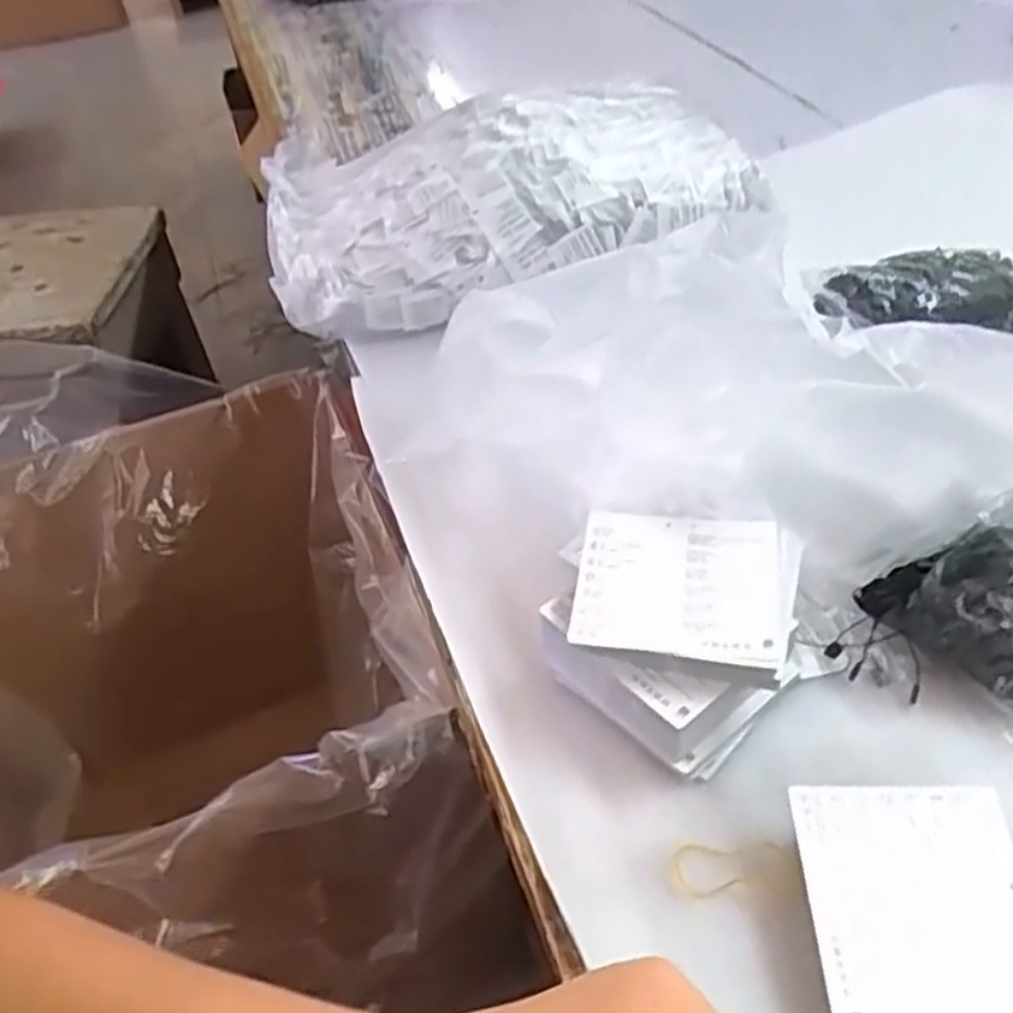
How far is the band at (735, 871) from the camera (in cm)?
40.2
